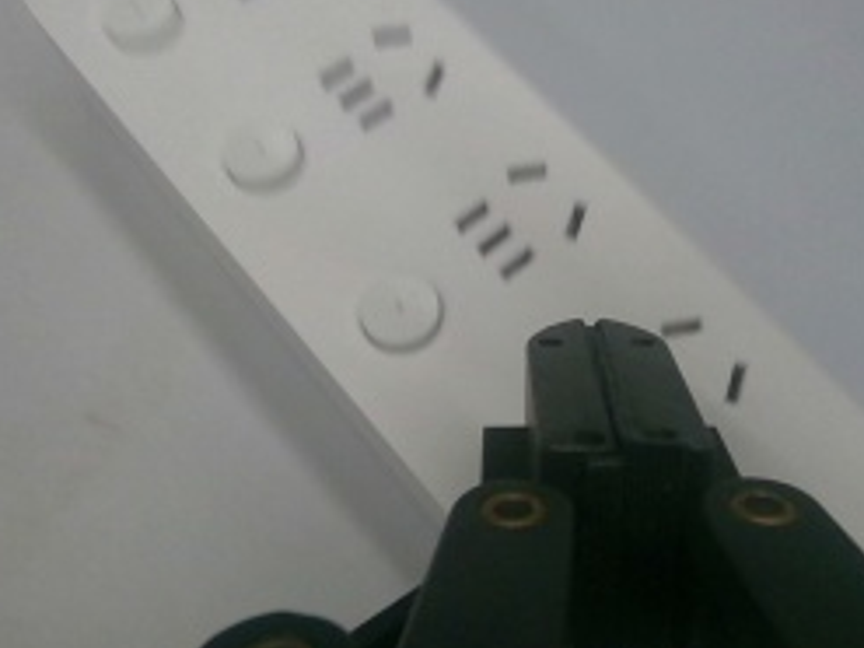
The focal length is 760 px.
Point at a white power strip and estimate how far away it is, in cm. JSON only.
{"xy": [418, 211], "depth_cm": 14.4}
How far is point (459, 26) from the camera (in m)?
0.159
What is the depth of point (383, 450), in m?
0.137
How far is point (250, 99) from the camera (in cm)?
15.0
